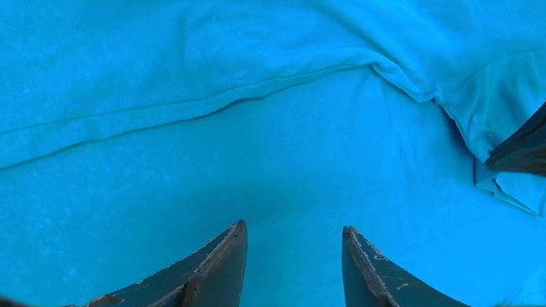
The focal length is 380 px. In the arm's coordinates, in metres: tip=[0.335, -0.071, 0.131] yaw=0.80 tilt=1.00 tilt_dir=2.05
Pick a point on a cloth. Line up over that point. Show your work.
Cloth: pixel (179, 103)
Spot straight below the gripper: (224, 221)
Offset right in the image: about -0.032 m
Offset up in the image: about 0.075 m
Image right, in the arm's axes = (cos(yaw), sin(yaw)) = (cos(0.80), sin(0.80)) = (0.697, 0.717)
Image up, in the arm's axes = (-sin(yaw), cos(yaw)) = (-0.717, 0.697)
Move = offset right * image right + offset up * image up = -0.032 * (0.697, 0.717) + 0.075 * (-0.717, 0.697) = (-0.076, 0.029) m
New position = tip + move = (0.335, -0.071) + (-0.076, 0.029) = (0.259, -0.042) m
Length of the move = sqrt((-0.076)^2 + 0.029^2) = 0.081 m
Already lined up (within 0.02 m)? 0.081 >= 0.02, so no
